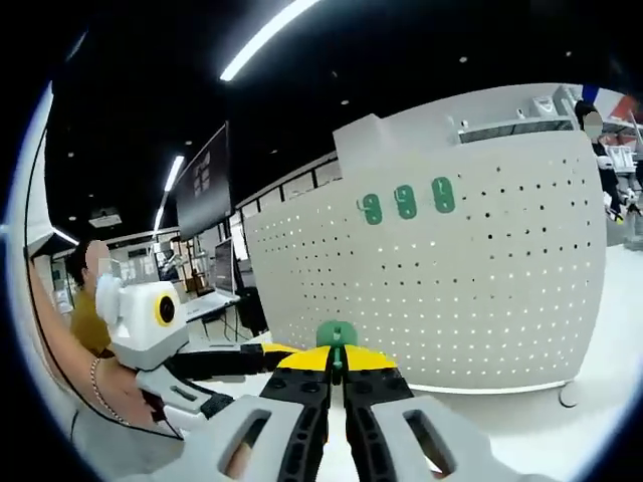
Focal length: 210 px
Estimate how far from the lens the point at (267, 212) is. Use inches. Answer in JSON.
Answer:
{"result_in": 17.9}
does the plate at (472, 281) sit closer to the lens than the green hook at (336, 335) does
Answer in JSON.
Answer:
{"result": false}
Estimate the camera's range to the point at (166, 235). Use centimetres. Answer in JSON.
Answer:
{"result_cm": 458.9}
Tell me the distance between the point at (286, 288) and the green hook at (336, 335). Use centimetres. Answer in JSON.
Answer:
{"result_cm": 35.0}
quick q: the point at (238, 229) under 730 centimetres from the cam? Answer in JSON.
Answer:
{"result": true}
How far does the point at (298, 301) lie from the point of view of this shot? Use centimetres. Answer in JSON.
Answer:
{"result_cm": 43.7}
